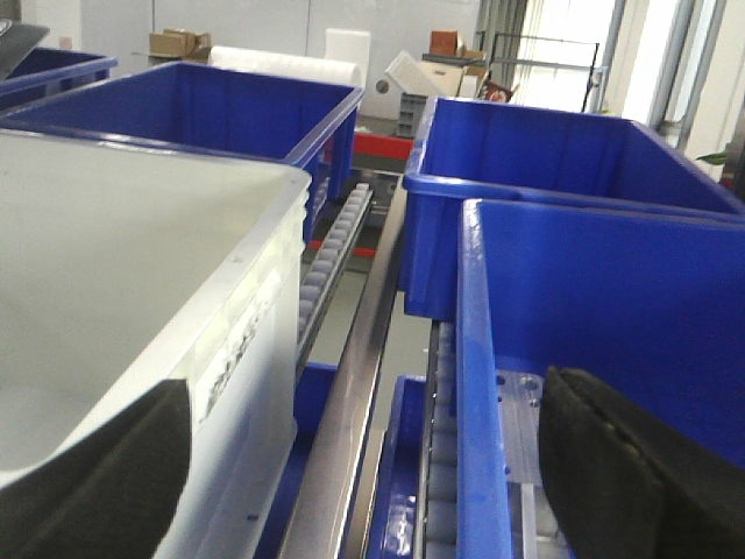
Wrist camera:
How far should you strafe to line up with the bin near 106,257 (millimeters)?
left: 197 mm
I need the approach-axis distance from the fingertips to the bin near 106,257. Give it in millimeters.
~310 mm
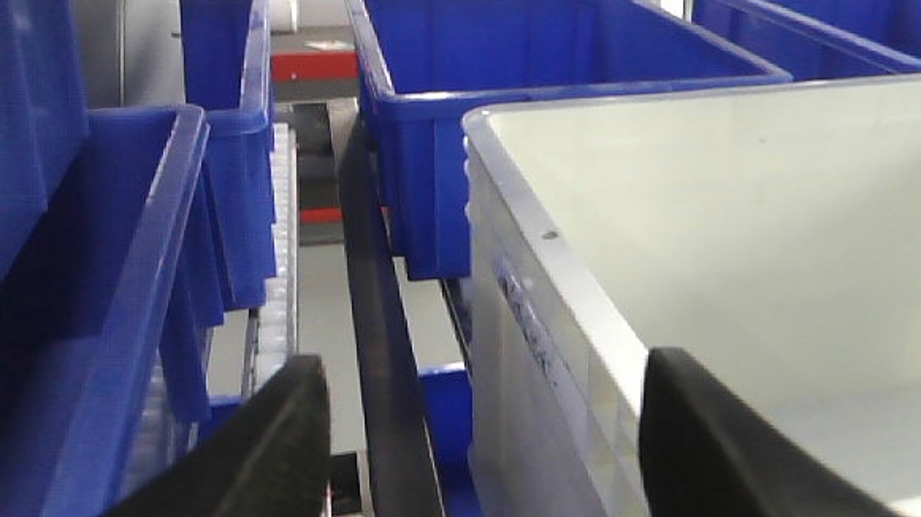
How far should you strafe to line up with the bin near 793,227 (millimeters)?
right: 187 mm
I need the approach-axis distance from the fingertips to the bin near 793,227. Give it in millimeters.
~329 mm
